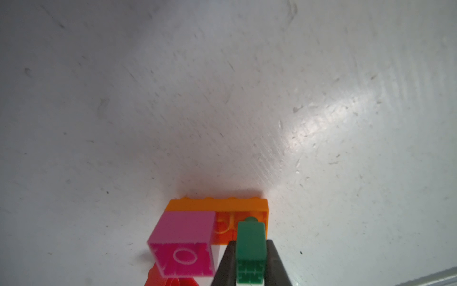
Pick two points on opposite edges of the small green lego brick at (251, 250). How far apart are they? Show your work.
Actual size ≈ 1.4 cm
Edge pixels: (235, 250), (266, 250)
Size in the image = 266 - 235 = 31 px
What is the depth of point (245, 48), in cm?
6.9
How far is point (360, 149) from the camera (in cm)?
9.1
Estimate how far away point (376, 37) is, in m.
0.067
